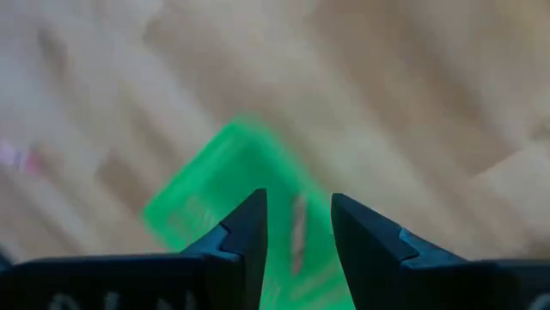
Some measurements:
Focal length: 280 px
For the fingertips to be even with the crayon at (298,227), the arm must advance 4.1 inches.
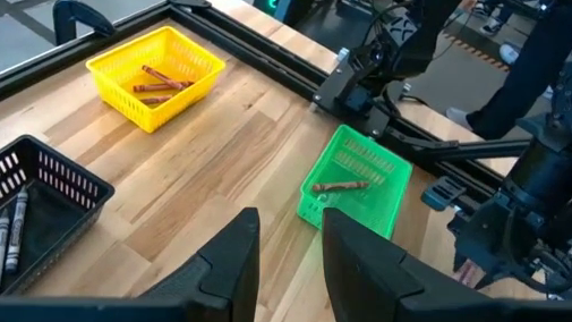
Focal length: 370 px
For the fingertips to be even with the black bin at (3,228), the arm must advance 8.1 inches.
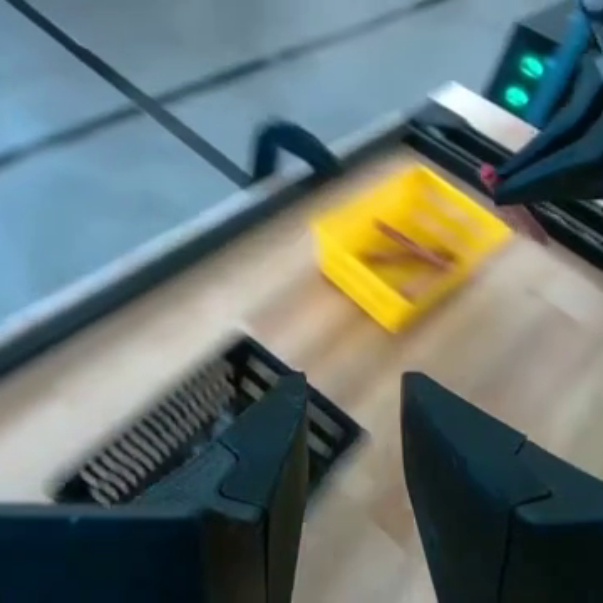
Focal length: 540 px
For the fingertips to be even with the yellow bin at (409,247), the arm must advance 16.0 inches.
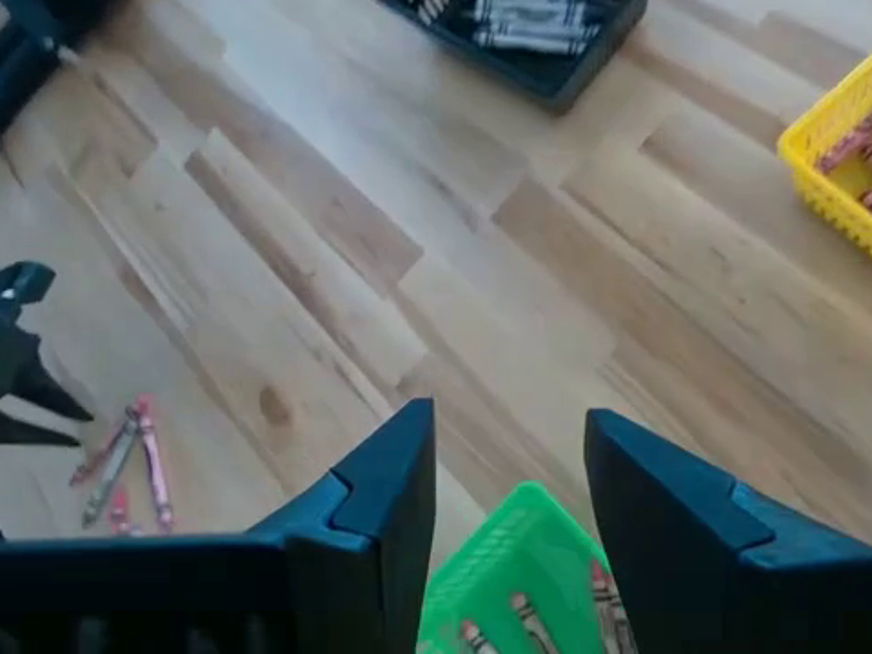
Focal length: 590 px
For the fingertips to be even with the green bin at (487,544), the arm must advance 5.8 inches.
